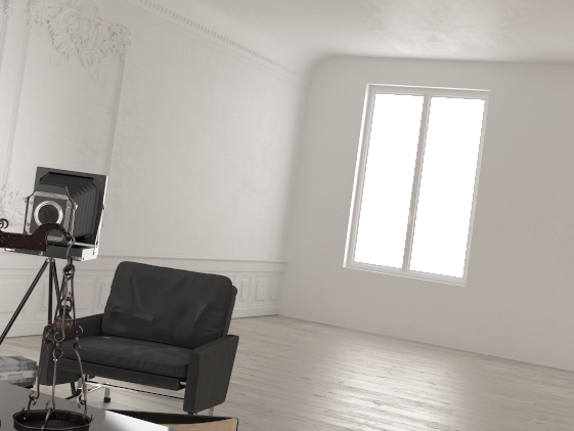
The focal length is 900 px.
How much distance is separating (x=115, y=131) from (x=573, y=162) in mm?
5928

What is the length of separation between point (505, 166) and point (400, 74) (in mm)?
1962

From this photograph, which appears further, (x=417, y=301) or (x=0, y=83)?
(x=417, y=301)

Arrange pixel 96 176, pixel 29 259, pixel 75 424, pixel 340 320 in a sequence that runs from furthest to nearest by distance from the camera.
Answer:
pixel 340 320 > pixel 29 259 > pixel 96 176 > pixel 75 424

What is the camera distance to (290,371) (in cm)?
844

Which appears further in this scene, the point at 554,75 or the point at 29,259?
the point at 554,75

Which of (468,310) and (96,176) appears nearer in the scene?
(96,176)

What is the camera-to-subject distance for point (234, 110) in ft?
37.1

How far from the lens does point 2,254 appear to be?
7.85 meters

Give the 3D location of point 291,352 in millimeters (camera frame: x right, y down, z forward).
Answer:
(39, 1442, 9611)

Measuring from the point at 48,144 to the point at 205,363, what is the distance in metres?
3.82

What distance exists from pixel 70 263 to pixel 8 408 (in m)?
0.40

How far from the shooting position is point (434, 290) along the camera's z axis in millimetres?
12257

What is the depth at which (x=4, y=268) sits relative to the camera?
25.9 feet

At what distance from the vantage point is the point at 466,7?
9436 mm

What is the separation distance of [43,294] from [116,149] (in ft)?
5.53

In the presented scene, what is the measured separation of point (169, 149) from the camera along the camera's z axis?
10.1 meters

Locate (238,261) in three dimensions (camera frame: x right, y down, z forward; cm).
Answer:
(-63, 60, 1186)

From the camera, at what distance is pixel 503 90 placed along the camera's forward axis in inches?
473

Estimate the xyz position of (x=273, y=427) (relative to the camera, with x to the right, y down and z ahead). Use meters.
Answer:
(-0.09, 1.41, 6.10)

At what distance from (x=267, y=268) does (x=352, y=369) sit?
375 cm

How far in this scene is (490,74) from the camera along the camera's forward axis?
477 inches

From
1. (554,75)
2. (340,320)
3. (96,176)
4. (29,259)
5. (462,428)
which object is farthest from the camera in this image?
(340,320)
